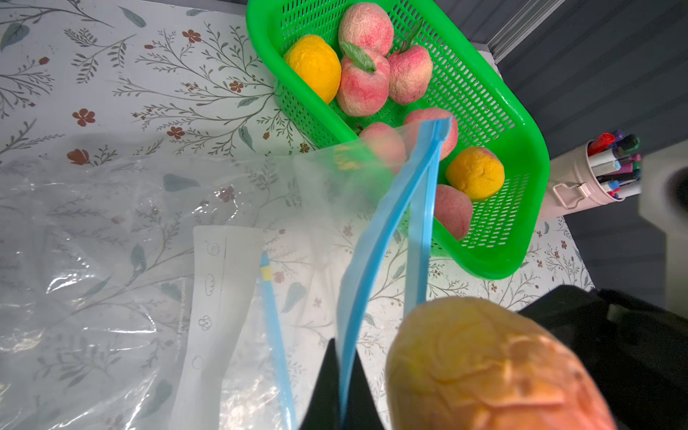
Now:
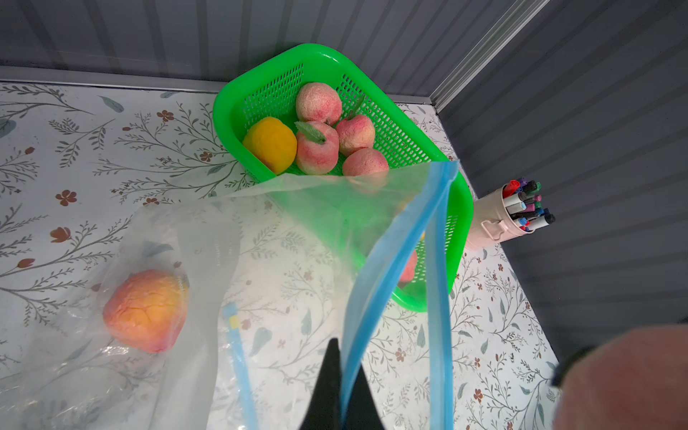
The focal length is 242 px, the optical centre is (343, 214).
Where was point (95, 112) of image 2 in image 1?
[114, 24]
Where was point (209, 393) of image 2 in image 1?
[239, 348]
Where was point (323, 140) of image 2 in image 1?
[372, 69]
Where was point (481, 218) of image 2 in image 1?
[553, 181]
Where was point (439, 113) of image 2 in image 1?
[498, 63]
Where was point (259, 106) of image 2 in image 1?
[298, 25]
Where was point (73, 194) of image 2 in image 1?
[91, 113]
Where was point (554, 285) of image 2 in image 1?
[629, 271]
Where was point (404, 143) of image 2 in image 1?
[469, 87]
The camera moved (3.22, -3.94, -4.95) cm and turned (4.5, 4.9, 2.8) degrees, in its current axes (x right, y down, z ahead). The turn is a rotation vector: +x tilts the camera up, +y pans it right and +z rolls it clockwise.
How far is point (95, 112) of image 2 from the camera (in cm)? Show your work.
In image 1: (114, 24)
Lens distortion: small, but non-square pixels can throw off triangulation
Depth ≈ 30.1 cm
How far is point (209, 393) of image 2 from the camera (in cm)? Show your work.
In image 1: (239, 348)
Lens distortion: small, but non-square pixels can throw off triangulation
Depth ≈ 25.1 cm
